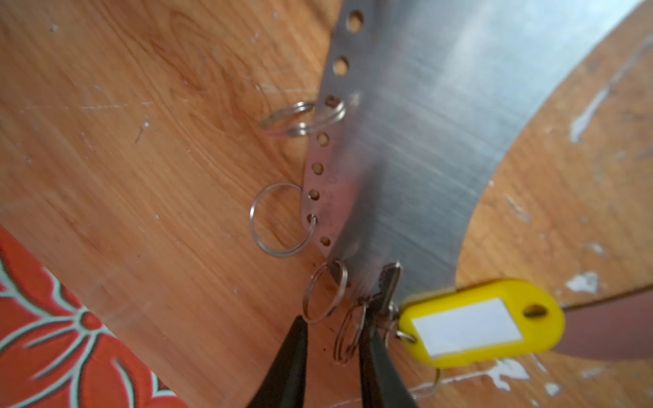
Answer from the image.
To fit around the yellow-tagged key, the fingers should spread 3 cm.
